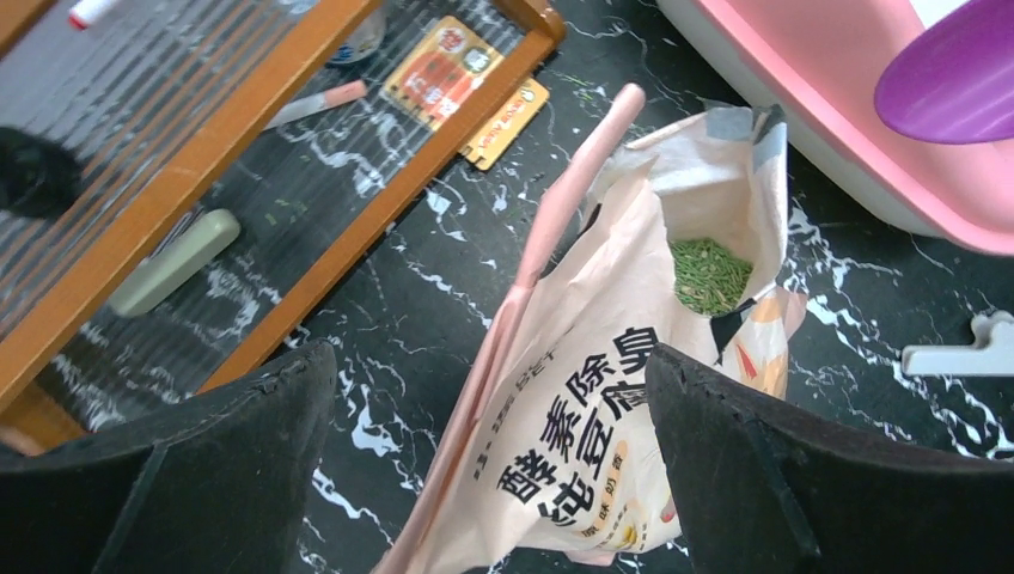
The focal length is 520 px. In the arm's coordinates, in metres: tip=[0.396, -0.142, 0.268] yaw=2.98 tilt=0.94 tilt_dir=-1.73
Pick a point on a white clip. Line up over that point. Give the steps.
White clip: at (981, 359)
Going straight down, the gripper lands at: (489, 352)
Error right in the image: about 0.360 m
Error up in the image: about -0.017 m
Image right, in the arm's axes = (cos(yaw), sin(yaw)) = (cos(2.98), sin(2.98)) = (-0.987, 0.161)
Image up, in the arm's axes = (-sin(yaw), cos(yaw)) = (-0.161, -0.987)
Move = error right * image right + error up * image up = 0.360 * (-0.987, 0.161) + (-0.017) * (-0.161, -0.987) = (-0.353, 0.075) m
New position = tip + move = (0.396, -0.142) + (-0.353, 0.075) = (0.043, -0.067) m
Length of the move = sqrt((-0.353)^2 + 0.075^2) = 0.361 m
Already lined up (within 0.02 m)? 0.361 >= 0.02, so no
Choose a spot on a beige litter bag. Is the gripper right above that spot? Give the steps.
Beige litter bag: at (547, 481)
Going straight down, the gripper lands at: (489, 352)
Error right in the image: about 0.022 m
Error up in the image: about -0.057 m
Image right, in the arm's axes = (cos(yaw), sin(yaw)) = (cos(2.98), sin(2.98)) = (-0.987, 0.161)
Image up, in the arm's axes = (-sin(yaw), cos(yaw)) = (-0.161, -0.987)
Move = error right * image right + error up * image up = 0.022 * (-0.987, 0.161) + (-0.057) * (-0.161, -0.987) = (-0.013, 0.060) m
New position = tip + move = (0.396, -0.142) + (-0.013, 0.060) = (0.383, -0.082) m
Length of the move = sqrt((-0.013)^2 + 0.060^2) = 0.061 m
Lined up (within 0.02 m)? 0.061 >= 0.02, so no
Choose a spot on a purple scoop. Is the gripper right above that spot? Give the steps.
Purple scoop: at (945, 86)
Going straight down, the gripper lands at: (489, 352)
Error right in the image: about 0.144 m
Error up in the image: about 0.083 m
Image right, in the arm's axes = (cos(yaw), sin(yaw)) = (cos(2.98), sin(2.98)) = (-0.987, 0.161)
Image up, in the arm's axes = (-sin(yaw), cos(yaw)) = (-0.161, -0.987)
Move = error right * image right + error up * image up = 0.144 * (-0.987, 0.161) + 0.083 * (-0.161, -0.987) = (-0.155, -0.059) m
New position = tip + move = (0.396, -0.142) + (-0.155, -0.059) = (0.241, -0.201) m
Length of the move = sqrt((-0.155)^2 + (-0.059)^2) = 0.166 m
Lined up (within 0.02 m)? 0.166 >= 0.02, so no
